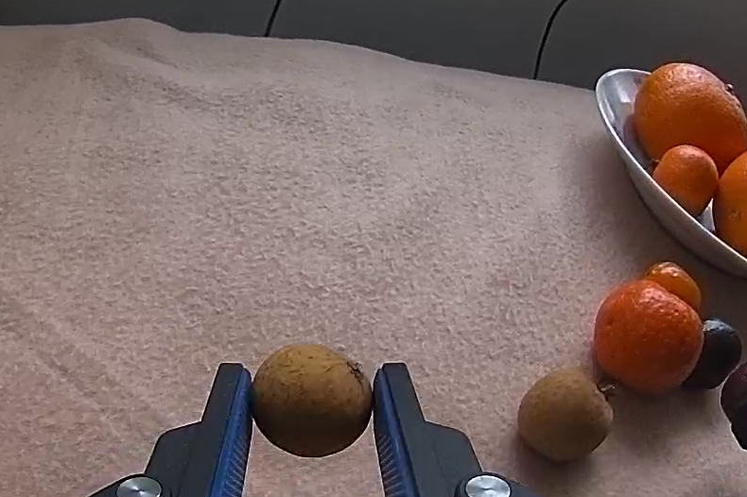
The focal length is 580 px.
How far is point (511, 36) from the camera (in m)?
0.461
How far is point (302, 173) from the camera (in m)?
0.223
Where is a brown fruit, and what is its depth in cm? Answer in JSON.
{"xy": [311, 398], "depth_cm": 10.8}
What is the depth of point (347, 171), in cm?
22.9
